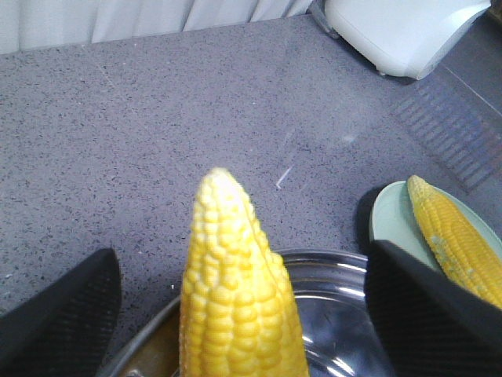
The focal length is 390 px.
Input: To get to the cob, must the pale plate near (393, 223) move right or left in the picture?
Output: left
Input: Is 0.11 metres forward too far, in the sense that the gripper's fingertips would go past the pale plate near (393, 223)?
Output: No
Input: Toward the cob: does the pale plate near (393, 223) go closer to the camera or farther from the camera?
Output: closer
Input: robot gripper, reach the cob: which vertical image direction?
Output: down
